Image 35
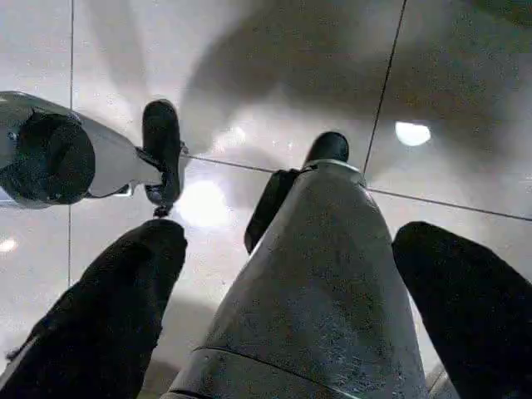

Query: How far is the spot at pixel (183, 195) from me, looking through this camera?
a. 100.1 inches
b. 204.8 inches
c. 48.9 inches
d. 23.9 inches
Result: d. 23.9 inches
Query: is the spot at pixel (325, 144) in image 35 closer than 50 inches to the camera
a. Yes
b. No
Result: a. Yes
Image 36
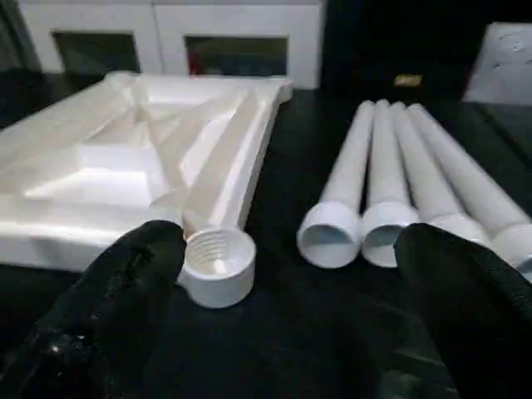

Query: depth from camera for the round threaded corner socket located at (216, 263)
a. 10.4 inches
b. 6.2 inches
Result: a. 10.4 inches
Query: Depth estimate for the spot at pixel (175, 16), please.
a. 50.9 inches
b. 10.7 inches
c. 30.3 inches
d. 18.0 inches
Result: c. 30.3 inches
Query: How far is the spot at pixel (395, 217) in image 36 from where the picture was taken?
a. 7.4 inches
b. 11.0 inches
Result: b. 11.0 inches
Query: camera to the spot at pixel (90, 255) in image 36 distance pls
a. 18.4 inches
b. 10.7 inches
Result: b. 10.7 inches
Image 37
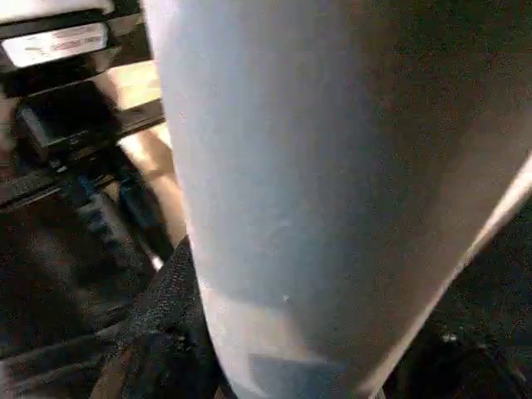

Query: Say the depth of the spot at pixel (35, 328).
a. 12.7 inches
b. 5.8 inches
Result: b. 5.8 inches
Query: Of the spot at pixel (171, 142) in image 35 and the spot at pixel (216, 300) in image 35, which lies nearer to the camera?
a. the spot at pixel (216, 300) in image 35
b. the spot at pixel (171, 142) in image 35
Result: b. the spot at pixel (171, 142) in image 35
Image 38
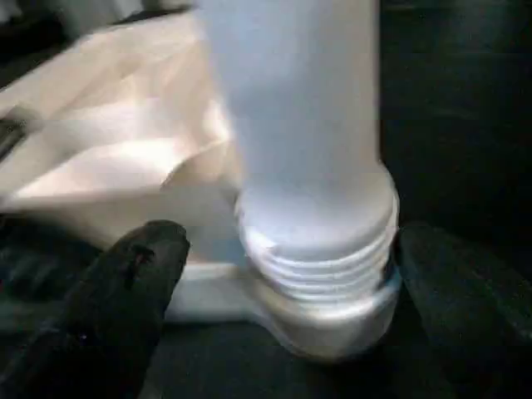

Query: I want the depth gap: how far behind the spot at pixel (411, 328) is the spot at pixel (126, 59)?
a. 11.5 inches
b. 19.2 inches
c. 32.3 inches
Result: a. 11.5 inches
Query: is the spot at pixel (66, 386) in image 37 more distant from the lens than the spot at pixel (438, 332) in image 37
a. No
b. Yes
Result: b. Yes
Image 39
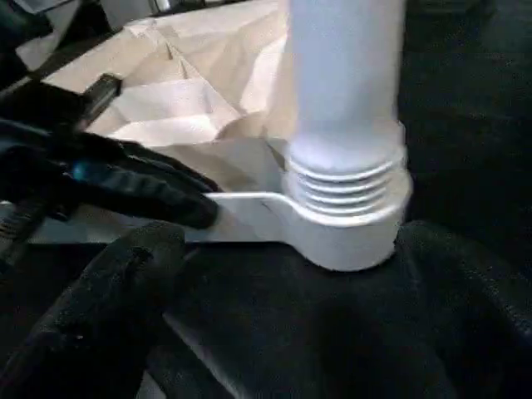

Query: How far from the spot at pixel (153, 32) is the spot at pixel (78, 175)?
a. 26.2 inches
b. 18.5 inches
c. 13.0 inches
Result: c. 13.0 inches
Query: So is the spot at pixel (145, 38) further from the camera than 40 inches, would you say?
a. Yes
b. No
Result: b. No
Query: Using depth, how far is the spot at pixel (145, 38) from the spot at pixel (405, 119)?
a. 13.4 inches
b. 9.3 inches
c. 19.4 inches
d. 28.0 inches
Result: a. 13.4 inches
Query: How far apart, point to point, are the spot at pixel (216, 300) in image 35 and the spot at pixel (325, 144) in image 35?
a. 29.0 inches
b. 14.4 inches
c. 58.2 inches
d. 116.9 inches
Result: b. 14.4 inches
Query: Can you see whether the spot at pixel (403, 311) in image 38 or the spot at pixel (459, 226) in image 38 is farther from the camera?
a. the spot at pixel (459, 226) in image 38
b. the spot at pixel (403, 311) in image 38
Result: a. the spot at pixel (459, 226) in image 38
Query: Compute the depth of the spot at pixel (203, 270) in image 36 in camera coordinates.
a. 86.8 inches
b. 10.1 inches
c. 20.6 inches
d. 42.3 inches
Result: b. 10.1 inches
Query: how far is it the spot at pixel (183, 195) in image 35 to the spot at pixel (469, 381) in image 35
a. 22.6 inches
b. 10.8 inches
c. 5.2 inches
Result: a. 22.6 inches
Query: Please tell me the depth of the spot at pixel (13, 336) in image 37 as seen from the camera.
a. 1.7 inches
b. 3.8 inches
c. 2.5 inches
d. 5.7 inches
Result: d. 5.7 inches
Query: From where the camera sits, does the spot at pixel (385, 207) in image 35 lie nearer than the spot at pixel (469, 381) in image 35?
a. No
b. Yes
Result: a. No
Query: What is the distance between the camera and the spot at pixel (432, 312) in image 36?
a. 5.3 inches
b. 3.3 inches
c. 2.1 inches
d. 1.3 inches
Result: b. 3.3 inches
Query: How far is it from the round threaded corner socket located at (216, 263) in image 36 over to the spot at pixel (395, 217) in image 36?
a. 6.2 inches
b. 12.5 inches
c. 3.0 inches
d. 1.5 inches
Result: a. 6.2 inches
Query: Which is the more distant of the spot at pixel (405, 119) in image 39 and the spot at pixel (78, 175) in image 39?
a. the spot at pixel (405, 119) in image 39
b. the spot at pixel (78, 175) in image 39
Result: a. the spot at pixel (405, 119) in image 39
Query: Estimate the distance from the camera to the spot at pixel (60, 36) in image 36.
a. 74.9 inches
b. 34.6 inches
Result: b. 34.6 inches
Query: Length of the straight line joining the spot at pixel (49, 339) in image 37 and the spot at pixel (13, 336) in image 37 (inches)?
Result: 0.6 inches.
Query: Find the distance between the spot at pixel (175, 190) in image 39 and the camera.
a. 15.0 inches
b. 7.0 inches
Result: b. 7.0 inches
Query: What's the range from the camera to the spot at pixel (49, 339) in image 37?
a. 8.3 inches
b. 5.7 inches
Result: b. 5.7 inches
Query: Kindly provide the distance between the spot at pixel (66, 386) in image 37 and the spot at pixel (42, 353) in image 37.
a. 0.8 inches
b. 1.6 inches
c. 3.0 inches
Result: a. 0.8 inches
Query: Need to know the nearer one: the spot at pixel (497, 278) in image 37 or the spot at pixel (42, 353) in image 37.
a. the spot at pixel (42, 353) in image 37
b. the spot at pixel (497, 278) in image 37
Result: a. the spot at pixel (42, 353) in image 37
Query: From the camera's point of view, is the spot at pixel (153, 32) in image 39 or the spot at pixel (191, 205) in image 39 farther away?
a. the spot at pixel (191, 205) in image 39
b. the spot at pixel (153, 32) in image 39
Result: b. the spot at pixel (153, 32) in image 39
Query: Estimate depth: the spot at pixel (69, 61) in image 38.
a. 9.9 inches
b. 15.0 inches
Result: b. 15.0 inches
